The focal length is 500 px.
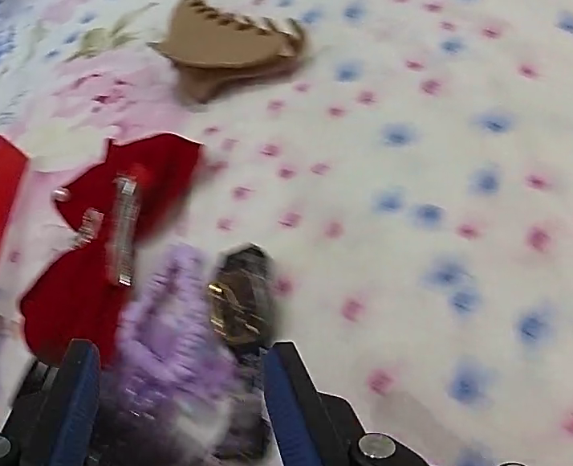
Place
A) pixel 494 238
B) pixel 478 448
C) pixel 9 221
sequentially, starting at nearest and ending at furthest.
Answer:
pixel 478 448
pixel 494 238
pixel 9 221

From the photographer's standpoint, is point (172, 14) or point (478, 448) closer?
point (478, 448)

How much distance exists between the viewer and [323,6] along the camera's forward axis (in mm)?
260

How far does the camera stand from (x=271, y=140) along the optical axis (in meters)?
0.234

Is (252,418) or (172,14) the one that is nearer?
(252,418)

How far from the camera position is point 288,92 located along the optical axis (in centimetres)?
24.4

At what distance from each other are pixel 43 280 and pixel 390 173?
0.166 m

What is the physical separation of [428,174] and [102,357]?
15.0cm

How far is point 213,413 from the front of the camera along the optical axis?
7.21 inches

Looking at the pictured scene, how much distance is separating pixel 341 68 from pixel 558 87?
107mm

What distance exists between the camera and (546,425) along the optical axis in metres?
0.123

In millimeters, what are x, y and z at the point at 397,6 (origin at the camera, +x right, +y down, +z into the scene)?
(62, -115, 233)

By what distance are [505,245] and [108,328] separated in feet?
0.526

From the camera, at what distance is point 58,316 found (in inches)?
7.98

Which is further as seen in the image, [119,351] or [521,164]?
[119,351]

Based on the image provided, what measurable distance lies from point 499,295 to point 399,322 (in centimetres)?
3.5

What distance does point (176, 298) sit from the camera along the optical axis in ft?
0.687

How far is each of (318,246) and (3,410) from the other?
17.9cm

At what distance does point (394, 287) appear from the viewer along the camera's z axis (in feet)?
0.548

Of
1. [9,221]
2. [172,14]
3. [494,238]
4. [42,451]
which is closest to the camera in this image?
[42,451]

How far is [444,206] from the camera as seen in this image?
6.83 inches

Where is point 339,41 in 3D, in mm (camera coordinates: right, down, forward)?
(31, -98, 242)

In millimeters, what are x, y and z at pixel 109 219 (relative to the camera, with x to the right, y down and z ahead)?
(-83, -6, 222)
